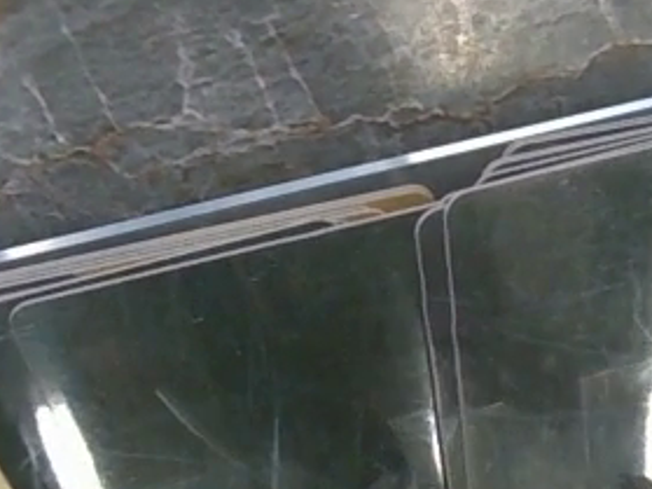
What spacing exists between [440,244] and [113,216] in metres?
0.04

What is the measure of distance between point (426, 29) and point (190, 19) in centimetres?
2.6

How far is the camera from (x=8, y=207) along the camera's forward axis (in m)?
0.12

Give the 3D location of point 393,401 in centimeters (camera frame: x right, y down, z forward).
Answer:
(1.0, 2.2, 14.5)

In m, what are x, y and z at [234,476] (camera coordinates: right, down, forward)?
(-0.012, 0.033, 0.144)

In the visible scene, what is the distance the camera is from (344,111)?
0.12m

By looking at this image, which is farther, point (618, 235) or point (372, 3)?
point (618, 235)

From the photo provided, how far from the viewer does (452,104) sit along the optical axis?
0.414 ft

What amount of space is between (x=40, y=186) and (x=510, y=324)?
63 millimetres

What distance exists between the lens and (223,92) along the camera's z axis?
0.12 meters

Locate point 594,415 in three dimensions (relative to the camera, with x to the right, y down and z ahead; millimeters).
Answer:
(42, 26, 153)

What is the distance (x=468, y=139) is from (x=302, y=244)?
25 millimetres

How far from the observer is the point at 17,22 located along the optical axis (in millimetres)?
112

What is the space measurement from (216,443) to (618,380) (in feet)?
0.20

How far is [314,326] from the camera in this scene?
137 millimetres

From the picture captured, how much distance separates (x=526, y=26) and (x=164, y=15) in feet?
0.14

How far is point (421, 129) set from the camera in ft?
0.42

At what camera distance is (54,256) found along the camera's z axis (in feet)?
0.42

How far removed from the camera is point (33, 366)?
5.19 inches
